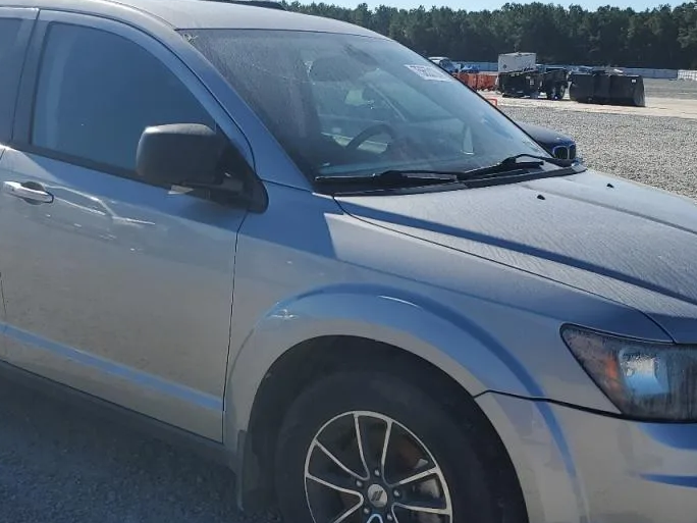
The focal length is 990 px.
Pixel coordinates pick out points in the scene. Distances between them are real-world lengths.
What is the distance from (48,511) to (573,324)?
215 cm

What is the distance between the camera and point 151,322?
11.3ft

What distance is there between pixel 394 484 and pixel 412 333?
50cm

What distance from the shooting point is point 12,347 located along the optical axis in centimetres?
394

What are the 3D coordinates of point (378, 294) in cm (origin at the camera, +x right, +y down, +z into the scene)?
(9, 10, 290)

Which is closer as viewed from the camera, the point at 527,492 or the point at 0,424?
the point at 527,492

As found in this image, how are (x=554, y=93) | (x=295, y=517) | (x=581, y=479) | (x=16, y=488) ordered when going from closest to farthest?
1. (x=581, y=479)
2. (x=295, y=517)
3. (x=16, y=488)
4. (x=554, y=93)

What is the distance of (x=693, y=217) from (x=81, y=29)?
240 cm

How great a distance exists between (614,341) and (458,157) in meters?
1.30

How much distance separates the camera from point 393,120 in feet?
12.4

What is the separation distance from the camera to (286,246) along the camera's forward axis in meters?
3.11

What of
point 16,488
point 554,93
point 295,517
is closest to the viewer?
point 295,517

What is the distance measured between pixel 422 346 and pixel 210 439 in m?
0.98

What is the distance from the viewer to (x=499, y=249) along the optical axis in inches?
115

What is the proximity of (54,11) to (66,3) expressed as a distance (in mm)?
60

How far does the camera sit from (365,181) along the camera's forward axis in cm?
331

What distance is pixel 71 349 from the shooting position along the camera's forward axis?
371 centimetres

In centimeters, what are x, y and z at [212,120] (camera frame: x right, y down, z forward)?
(-47, -48, 339)

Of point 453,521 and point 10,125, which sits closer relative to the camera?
point 453,521

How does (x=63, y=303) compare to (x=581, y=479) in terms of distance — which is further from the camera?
(x=63, y=303)

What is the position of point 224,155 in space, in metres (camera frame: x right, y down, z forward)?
(-0.41, -0.35, 3.28)

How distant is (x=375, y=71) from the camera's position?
160 inches

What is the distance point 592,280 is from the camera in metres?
2.77
